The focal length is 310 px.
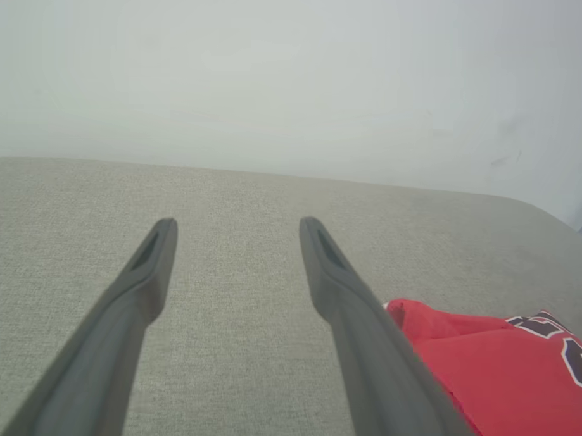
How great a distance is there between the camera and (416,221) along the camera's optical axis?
0.47 meters

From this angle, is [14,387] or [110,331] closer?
[110,331]

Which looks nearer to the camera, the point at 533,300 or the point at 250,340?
the point at 250,340

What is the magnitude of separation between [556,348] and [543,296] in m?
0.14

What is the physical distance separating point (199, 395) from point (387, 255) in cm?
25.9

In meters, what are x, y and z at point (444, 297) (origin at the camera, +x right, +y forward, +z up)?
(0.159, 0.347, -0.083)

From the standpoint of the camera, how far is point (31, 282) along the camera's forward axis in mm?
234

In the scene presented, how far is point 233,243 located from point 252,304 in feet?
0.26

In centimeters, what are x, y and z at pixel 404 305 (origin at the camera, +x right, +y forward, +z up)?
(9.4, 27.2, -7.2)

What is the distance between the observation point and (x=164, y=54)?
0.51 m

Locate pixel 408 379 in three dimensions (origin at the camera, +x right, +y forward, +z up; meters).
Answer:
(0.021, 0.060, -0.029)

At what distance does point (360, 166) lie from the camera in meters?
0.74

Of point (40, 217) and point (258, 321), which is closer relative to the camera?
point (258, 321)

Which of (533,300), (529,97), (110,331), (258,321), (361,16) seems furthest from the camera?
(529,97)

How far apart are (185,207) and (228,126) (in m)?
0.30

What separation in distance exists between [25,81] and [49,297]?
47.9 centimetres

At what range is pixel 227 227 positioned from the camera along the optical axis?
356 mm

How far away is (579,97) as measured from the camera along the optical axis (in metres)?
0.79

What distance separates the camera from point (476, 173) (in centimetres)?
84.4

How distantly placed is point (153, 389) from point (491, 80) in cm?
84.1

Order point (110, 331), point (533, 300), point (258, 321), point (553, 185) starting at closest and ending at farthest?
point (110, 331) → point (258, 321) → point (533, 300) → point (553, 185)

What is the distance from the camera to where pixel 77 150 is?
22.05 inches

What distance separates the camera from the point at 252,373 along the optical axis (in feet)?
0.76
